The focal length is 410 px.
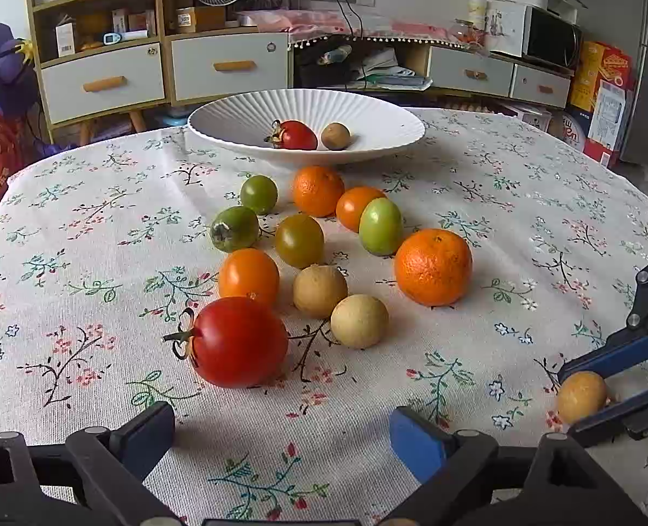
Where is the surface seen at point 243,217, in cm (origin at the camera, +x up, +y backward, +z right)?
(2.7, -23.3, -4.7)

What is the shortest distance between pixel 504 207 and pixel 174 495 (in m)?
0.320

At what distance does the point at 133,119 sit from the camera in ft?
3.569

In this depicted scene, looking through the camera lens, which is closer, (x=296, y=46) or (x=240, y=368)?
(x=240, y=368)

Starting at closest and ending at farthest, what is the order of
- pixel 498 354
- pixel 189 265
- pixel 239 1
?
pixel 498 354 < pixel 189 265 < pixel 239 1

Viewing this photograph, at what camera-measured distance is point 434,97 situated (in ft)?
4.809

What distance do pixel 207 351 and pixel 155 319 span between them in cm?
6.4

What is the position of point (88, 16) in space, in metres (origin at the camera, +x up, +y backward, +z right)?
(0.798, -0.919, -0.682)

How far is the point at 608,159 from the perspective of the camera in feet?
5.137

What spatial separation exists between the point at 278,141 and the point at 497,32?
5.659 ft

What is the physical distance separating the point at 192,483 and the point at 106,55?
118.5 centimetres

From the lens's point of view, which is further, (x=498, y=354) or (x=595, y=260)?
(x=595, y=260)

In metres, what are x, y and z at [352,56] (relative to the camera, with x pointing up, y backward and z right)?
(0.710, -1.257, 0.112)

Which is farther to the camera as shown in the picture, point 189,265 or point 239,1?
point 239,1

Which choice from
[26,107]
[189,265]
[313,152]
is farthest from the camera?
[26,107]

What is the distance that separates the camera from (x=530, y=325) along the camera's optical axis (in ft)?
0.664

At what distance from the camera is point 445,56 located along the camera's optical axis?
134.0 centimetres

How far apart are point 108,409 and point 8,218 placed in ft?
0.818

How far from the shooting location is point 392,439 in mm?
139

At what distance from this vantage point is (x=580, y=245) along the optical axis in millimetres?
295

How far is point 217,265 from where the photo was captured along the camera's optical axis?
0.225m

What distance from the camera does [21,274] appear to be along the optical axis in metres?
0.214

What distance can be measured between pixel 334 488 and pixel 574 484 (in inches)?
3.31
